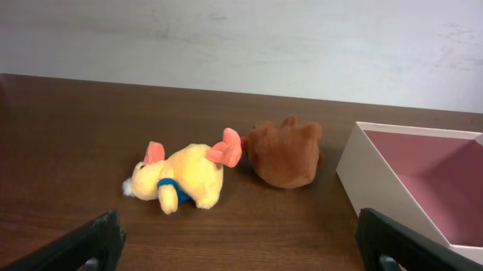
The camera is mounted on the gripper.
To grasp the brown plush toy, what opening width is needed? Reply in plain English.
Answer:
9.7 cm
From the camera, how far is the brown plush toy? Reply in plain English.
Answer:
Around 32.5 cm.
